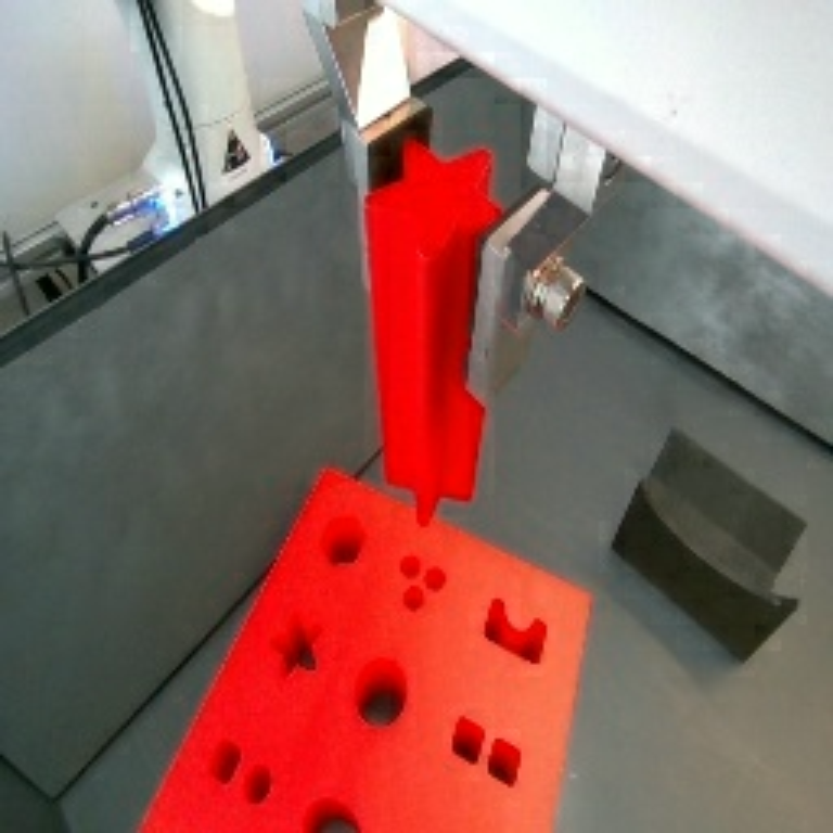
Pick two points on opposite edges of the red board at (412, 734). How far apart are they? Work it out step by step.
Real size ≈ 22.9 cm
Edges: (231, 647), (554, 802)
Apparent size = √((554 − 231)² + (802 − 647)²) = 358 px
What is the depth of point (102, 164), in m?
0.76
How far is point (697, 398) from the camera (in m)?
0.55
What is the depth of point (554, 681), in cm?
35.1
